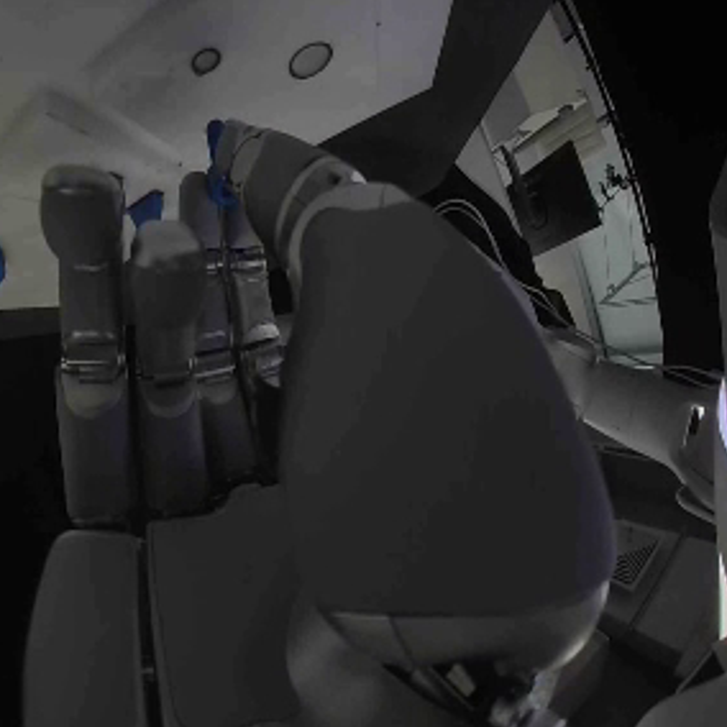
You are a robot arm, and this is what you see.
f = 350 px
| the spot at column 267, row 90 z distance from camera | 14 centimeters |
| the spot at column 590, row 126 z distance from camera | 161 centimeters |
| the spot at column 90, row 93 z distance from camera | 8 centimeters |
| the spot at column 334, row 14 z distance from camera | 11 centimeters |
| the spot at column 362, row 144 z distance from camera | 27 centimeters |
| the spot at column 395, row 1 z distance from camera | 12 centimeters |
